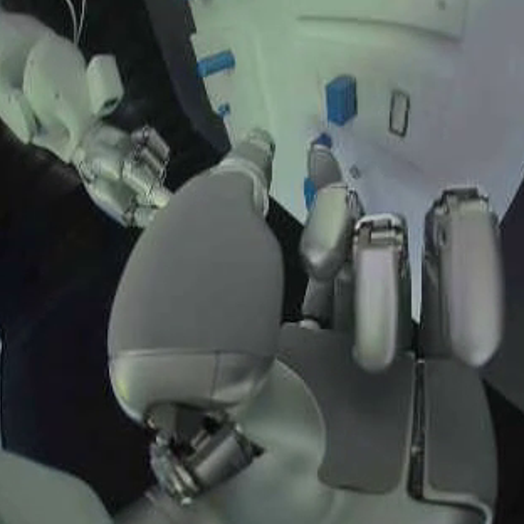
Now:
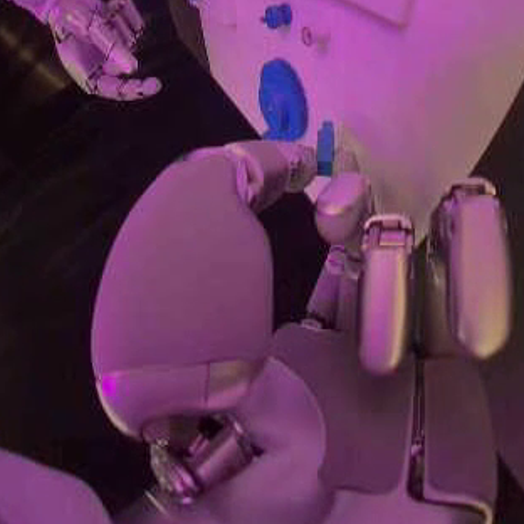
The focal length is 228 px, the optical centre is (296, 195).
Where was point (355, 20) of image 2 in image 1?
[396, 166]
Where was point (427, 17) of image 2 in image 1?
[455, 171]
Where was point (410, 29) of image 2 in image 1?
[443, 177]
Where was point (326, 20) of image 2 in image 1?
[370, 162]
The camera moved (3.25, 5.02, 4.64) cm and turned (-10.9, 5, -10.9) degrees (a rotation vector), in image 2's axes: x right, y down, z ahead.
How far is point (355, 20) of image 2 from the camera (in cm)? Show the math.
In image 1: (396, 166)
Lens distortion: too large to triangulate
Depth by eye ≈ 12.2 cm
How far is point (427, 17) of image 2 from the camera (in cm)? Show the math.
In image 1: (455, 171)
Lens distortion: too large to triangulate
Depth by eye ≈ 8.6 cm
